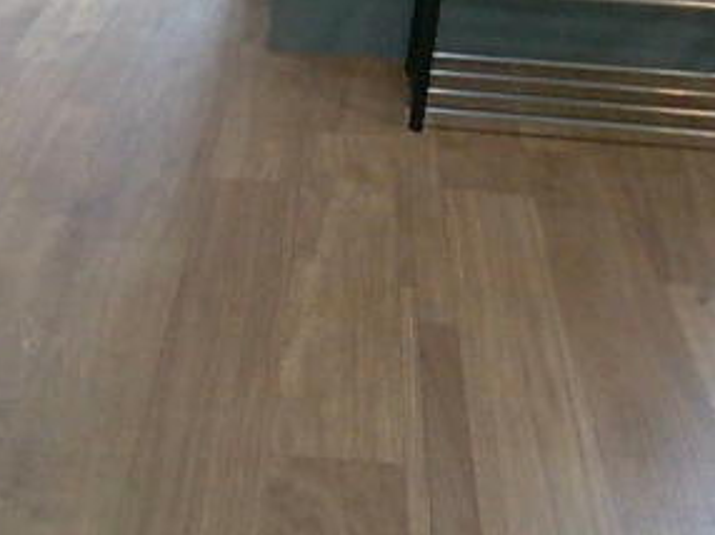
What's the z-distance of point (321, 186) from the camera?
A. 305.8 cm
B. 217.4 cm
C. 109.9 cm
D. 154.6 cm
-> C
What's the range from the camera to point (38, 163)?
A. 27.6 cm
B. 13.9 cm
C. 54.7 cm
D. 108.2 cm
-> D
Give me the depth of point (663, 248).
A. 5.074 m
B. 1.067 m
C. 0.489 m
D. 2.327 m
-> B
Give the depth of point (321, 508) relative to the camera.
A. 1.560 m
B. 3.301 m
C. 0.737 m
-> C
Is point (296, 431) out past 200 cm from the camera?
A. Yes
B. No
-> B
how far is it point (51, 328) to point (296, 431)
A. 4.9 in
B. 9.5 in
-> B
